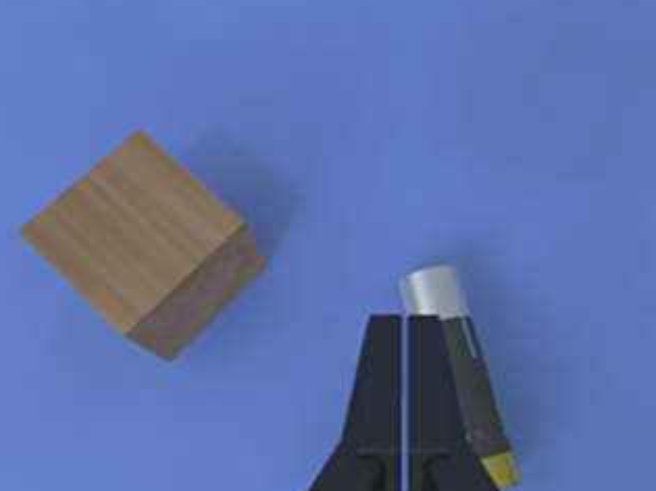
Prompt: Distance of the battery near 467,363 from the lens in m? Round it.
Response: 0.15 m

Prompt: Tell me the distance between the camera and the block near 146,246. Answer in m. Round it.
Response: 0.15 m

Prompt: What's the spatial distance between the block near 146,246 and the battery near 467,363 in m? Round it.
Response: 0.07 m

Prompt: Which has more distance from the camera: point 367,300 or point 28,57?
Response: Point 28,57

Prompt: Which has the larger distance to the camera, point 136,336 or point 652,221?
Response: Point 652,221

